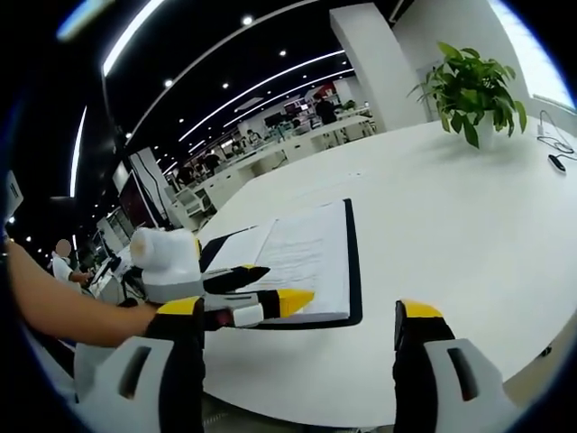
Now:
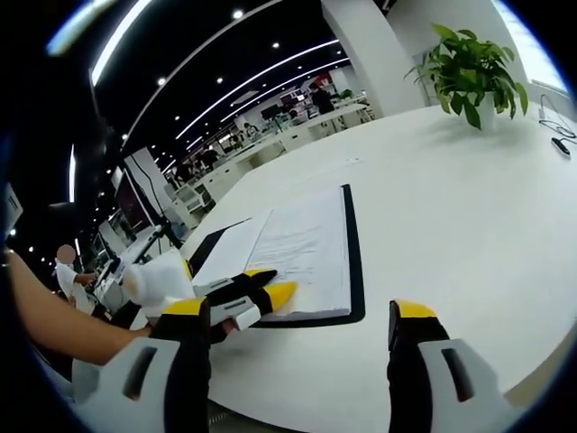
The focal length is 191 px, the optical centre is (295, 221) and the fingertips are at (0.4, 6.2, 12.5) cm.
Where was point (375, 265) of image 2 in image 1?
[372, 274]
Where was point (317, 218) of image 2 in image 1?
[320, 230]
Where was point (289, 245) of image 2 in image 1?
[293, 254]
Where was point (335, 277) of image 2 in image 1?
[336, 285]
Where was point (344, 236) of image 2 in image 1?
[345, 247]
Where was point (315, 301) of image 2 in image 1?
[317, 306]
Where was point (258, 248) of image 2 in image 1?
[263, 255]
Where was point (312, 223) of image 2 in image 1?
[315, 234]
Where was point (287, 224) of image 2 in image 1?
[290, 233]
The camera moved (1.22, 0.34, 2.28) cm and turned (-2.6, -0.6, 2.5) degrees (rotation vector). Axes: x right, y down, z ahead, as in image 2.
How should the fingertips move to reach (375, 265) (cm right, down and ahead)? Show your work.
Match in image 1: (372, 274)
Lens distortion: small
Without the rotation = (372, 274) rotated by (2.6, 0.6, -2.5) degrees = (376, 262)
Parallax in y = 262 - 265 = -3 px, too small to triangulate
Depth ≈ 21.9 cm
Right of the camera ≈ 9.9 cm
Down from the camera ≈ 5.5 cm
From the fingertips = (right, down, depth) - fingertips = (9.9, 5.5, 21.9) - (0.4, 6.2, 12.5) = (9.5, -0.7, 9.4) cm
Would the fingertips close on that exact spot? no
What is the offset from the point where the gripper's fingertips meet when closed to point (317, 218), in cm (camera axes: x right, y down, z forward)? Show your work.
Match in image 1: (320, 230)
Lens distortion: small
Without the rotation = (320, 230) rotated by (2.6, 0.6, -2.5) degrees = (322, 220)
Parallax in x = 322 - 317 = 5 px, too small to triangulate
Depth ≈ 35.0 cm
Right of the camera = (x - centre x) · depth / focal length = (317 - 295) · 35.0 / 191 = 4.0 cm
Down from the camera = (y - centre y) · depth / focal length = (218 - 221) · 35.0 / 191 = -0.5 cm
From the fingertips = (right, down, depth) - fingertips = (4.0, -0.5, 35.0) - (0.4, 6.2, 12.5) = (3.6, -6.7, 22.5) cm
Would the fingertips close on that exact spot? no
